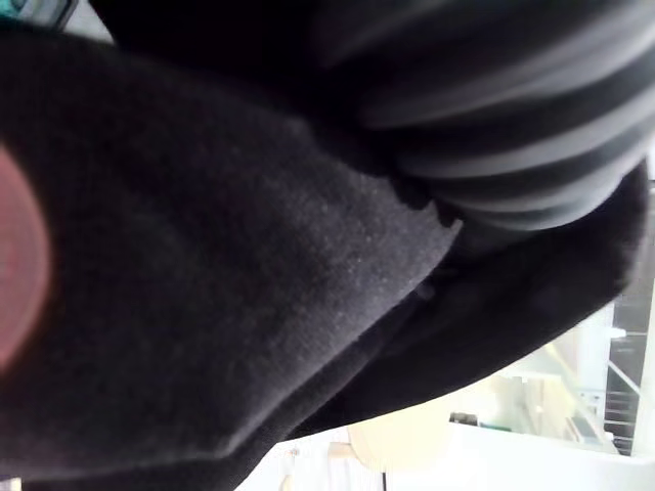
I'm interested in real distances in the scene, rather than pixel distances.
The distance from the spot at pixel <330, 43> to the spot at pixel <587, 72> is 4.2 cm.
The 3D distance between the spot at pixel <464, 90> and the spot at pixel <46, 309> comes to 8.0 cm.
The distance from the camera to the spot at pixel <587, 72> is 4.7 cm.
